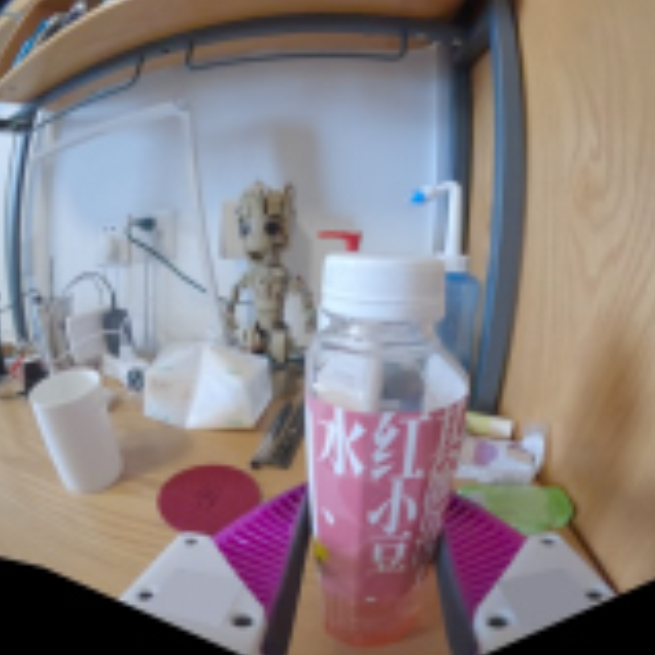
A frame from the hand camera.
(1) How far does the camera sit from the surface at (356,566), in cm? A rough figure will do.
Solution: approximately 11 cm
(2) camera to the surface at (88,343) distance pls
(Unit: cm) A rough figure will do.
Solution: approximately 46 cm
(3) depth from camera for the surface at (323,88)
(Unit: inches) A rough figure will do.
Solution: approximately 18 in
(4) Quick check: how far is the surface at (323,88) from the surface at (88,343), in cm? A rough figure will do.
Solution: approximately 52 cm
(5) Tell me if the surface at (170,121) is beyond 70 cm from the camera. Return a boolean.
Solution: false
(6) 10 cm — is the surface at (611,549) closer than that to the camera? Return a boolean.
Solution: false
